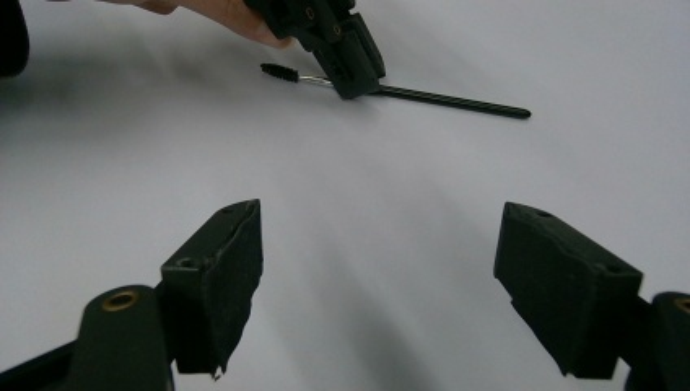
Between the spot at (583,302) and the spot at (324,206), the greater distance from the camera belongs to the spot at (324,206).
